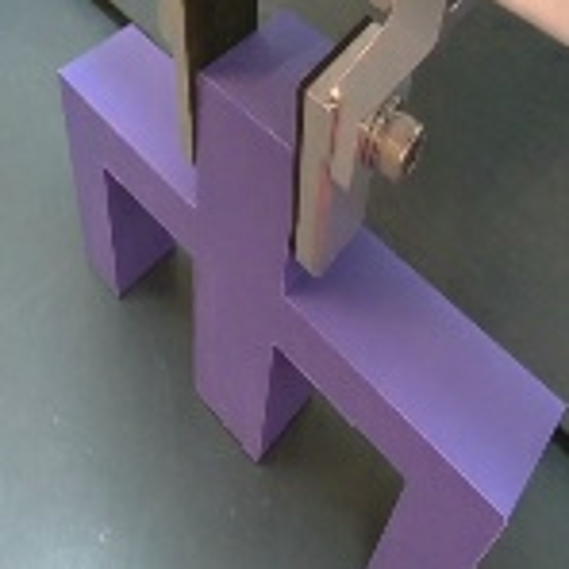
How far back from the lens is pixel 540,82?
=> Roughly 22.0 cm.
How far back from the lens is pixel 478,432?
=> Roughly 13.8 cm.
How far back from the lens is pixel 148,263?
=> Roughly 23.2 cm.
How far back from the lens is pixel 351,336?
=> Roughly 14.7 cm.
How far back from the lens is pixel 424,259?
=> Roughly 23.6 cm.
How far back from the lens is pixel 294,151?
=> Roughly 12.7 cm.
